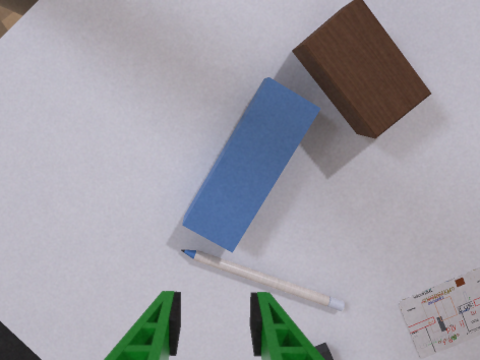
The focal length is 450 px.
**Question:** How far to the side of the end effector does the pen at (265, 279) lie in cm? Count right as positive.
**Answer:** 3.7

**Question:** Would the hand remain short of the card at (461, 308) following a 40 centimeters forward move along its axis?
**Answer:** No.

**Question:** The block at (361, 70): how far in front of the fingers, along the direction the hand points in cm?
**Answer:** 14.2

